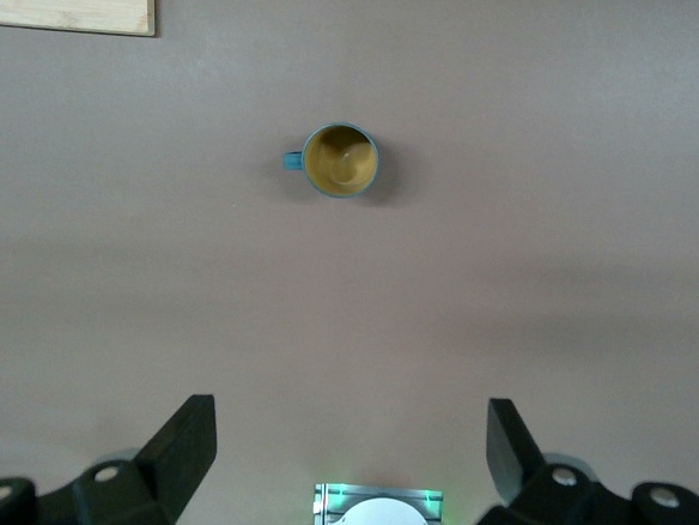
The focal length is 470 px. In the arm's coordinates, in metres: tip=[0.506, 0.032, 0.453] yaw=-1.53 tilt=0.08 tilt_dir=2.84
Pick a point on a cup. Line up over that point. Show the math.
Cup: at (339, 156)
Spot straight below the gripper: (383, 218)
Error right in the picture ≈ -0.054 m
Error up in the picture ≈ 0.081 m
Picture right, in the arm's axes = (cos(yaw), sin(yaw)) = (cos(-1.53), sin(-1.53)) = (0.041, -0.999)
Picture up, in the arm's axes = (-sin(yaw), cos(yaw)) = (0.999, 0.041)
Move = error right · picture right + error up · picture up = -0.054 · (0.041, -0.999) + 0.081 · (0.999, 0.041) = (0.079, 0.057) m
Target = tip + move = (0.506, 0.032) + (0.079, 0.057) = (0.585, 0.089) m
Length of the move = √(0.079² + 0.057²) = 0.097 m
Already lined up (within 0.02 m)? 0.097 ≥ 0.02, so no
